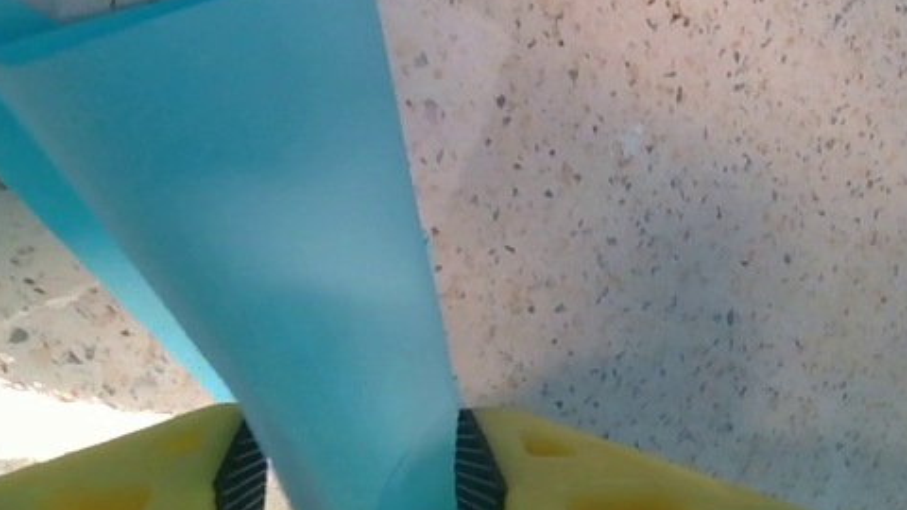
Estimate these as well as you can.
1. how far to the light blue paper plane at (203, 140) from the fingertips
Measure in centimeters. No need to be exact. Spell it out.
five centimetres
